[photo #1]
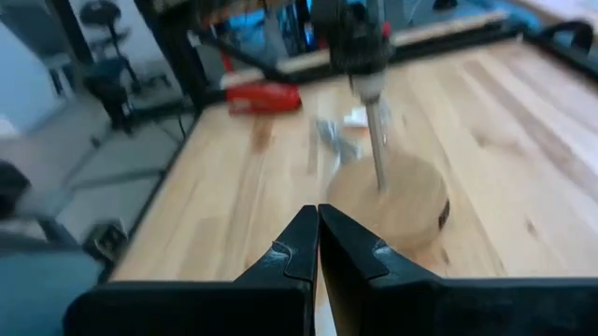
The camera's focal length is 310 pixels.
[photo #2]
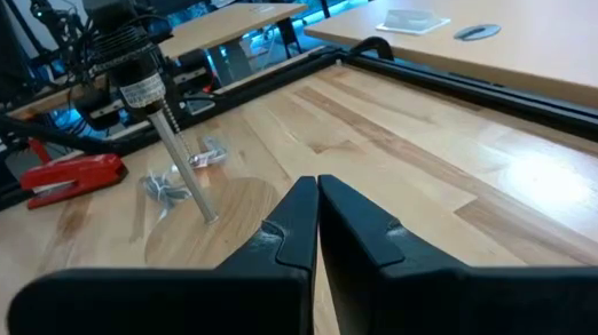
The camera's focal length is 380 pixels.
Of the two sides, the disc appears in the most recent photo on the left.
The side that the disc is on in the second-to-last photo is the right.
